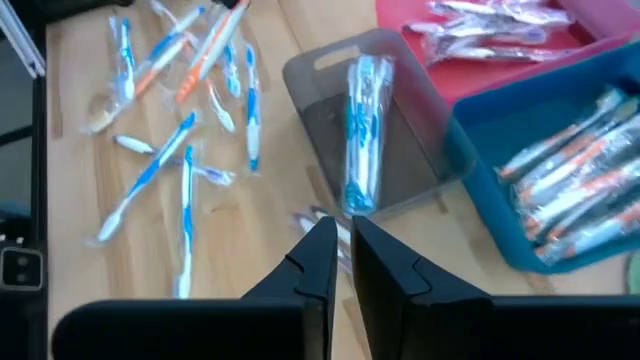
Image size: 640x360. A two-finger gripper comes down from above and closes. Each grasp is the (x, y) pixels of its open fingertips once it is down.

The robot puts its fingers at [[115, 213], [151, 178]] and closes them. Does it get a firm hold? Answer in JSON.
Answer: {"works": false, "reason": "too_narrow"}

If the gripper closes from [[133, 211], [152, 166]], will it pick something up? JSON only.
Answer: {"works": false, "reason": "finger_hits_object"}

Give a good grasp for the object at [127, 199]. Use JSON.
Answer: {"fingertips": [[136, 175], [176, 169]]}

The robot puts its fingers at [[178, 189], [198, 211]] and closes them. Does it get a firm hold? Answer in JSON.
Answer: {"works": false, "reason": "slips"}

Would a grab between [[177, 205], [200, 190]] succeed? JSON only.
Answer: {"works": true}

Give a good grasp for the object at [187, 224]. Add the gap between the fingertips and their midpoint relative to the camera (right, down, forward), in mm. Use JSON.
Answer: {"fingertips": [[176, 200], [201, 196]], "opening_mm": 31, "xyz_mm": [-154, 26, 386]}

